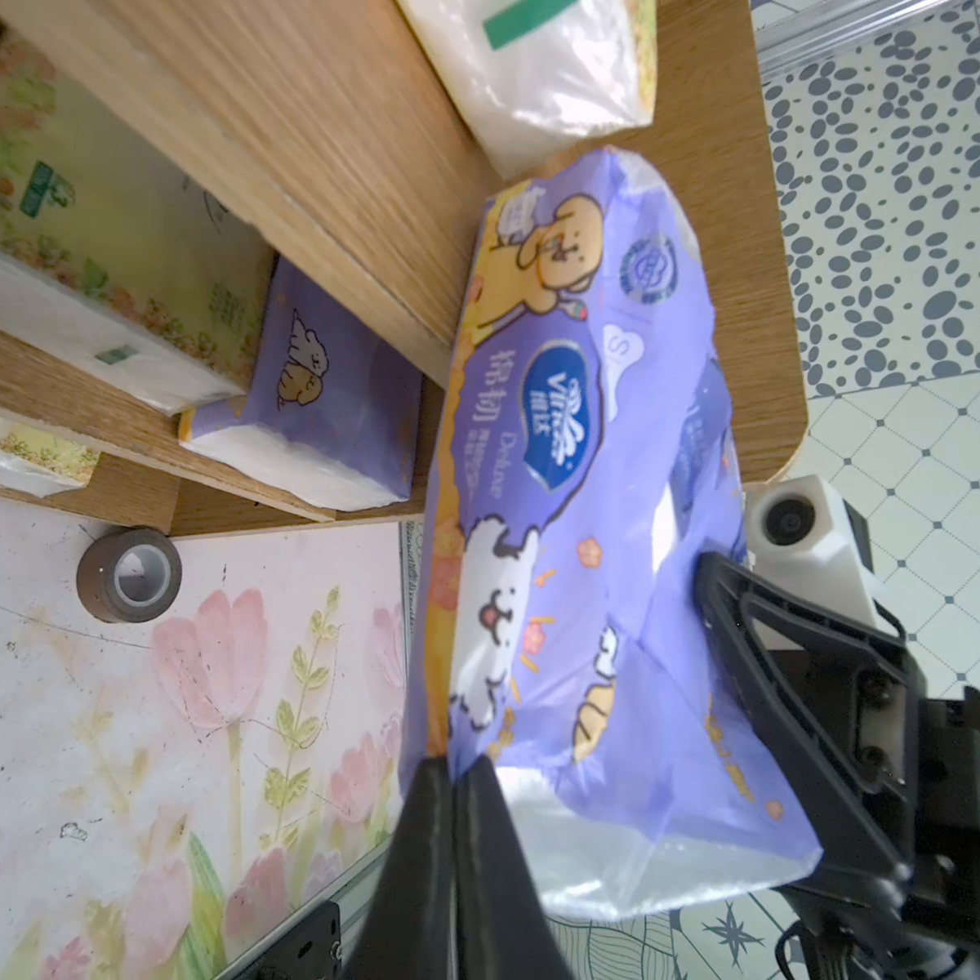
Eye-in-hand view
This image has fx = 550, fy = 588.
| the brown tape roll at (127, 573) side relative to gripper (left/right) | Left. |
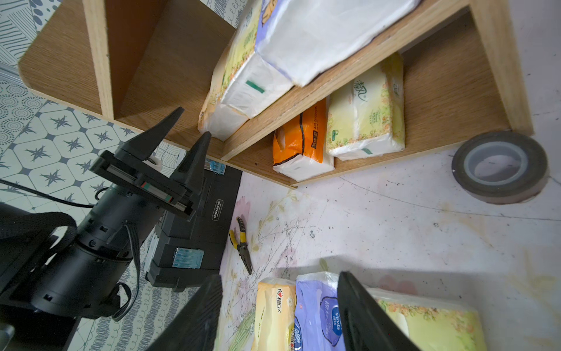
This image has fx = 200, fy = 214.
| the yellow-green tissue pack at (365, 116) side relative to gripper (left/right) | Right. |
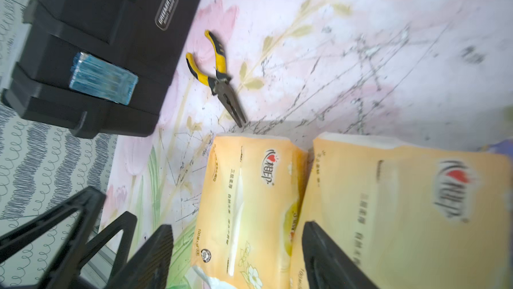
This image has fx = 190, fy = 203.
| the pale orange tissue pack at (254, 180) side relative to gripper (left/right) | Right. |
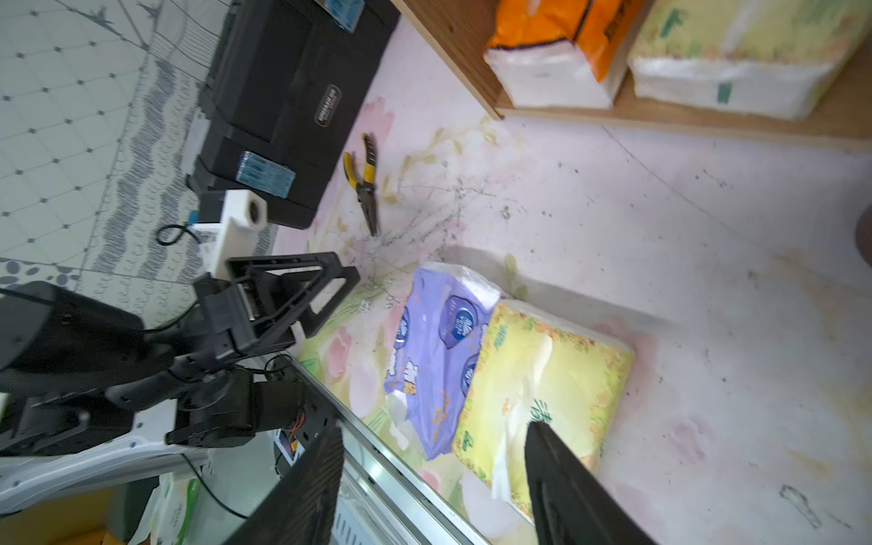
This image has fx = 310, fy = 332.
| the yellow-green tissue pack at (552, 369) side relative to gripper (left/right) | Right. |
